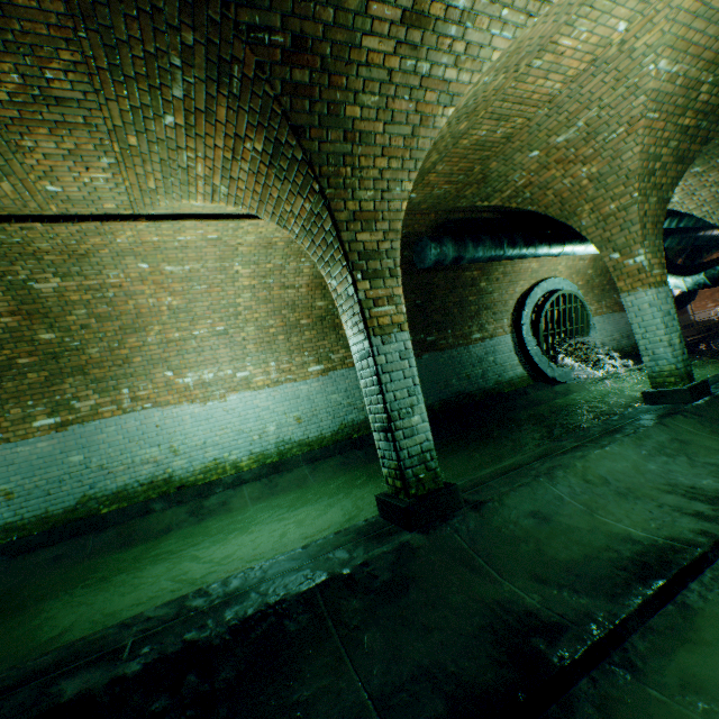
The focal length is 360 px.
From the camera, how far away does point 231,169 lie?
375cm

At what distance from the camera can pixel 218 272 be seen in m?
6.80

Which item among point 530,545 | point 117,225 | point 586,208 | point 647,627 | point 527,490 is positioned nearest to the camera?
point 647,627

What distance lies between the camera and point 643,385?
1039 centimetres

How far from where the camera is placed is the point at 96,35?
105 inches

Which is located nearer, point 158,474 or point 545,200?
point 545,200

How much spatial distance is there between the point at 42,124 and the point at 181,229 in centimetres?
210

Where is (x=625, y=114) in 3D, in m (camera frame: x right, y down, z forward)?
(3.44, -3.18, 4.65)

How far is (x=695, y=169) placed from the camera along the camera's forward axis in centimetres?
760

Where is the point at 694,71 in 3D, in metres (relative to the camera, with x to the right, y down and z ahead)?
(4.11, -3.53, 4.41)

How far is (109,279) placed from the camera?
6.05 m

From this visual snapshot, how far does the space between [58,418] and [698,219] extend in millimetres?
16745

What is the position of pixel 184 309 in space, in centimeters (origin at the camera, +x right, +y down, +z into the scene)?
(-339, -97, 698)

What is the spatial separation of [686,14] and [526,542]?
5.49 m

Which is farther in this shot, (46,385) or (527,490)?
(46,385)

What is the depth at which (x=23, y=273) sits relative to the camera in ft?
17.8

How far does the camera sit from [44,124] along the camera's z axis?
3.31 meters

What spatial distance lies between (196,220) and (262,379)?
3.60m

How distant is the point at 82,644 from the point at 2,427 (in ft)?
17.4

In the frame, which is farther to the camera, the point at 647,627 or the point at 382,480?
the point at 382,480

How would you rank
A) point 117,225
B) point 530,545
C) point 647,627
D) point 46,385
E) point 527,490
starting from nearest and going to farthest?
point 647,627
point 530,545
point 527,490
point 117,225
point 46,385

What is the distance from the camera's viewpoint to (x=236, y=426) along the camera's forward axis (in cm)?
753

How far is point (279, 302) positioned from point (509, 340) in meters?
7.14
